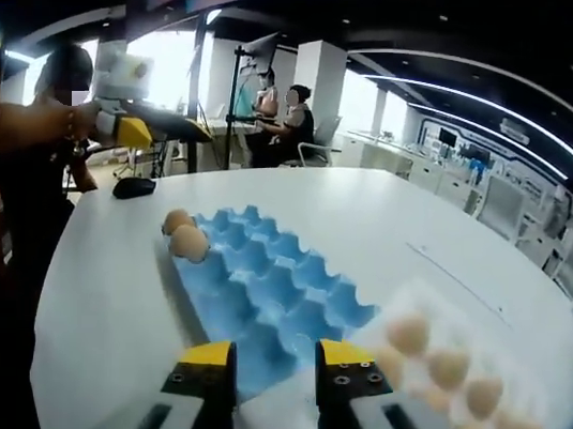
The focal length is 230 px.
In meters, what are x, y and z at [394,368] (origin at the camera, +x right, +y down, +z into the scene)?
(0.080, 0.108, 0.120)

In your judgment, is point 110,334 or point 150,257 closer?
point 110,334

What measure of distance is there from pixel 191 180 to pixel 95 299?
389 millimetres

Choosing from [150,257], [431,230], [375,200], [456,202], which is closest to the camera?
[150,257]

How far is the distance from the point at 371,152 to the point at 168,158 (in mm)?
2671

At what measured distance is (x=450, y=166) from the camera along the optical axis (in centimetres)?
205.8

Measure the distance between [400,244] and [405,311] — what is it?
0.701 ft

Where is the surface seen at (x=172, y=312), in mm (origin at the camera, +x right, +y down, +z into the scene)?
(-108, 92, 180)

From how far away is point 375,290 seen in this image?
0.253m

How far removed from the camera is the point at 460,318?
0.175 m

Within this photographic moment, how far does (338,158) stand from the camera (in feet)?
11.152

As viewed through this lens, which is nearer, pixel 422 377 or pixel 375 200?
pixel 422 377

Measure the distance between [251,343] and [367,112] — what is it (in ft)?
21.700

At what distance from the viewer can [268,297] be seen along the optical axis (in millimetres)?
191

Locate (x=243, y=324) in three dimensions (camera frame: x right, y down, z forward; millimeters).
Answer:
(-33, 87, 160)

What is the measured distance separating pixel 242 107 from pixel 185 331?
5.841ft

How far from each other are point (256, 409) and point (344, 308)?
4.98 inches

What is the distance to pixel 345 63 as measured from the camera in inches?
153.49

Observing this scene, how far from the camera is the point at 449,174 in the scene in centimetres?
200.9

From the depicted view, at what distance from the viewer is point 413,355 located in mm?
134

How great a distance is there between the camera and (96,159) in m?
2.964

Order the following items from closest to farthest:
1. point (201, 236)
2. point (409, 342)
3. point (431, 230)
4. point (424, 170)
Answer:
point (409, 342) → point (201, 236) → point (431, 230) → point (424, 170)

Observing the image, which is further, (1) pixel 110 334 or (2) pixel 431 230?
(2) pixel 431 230
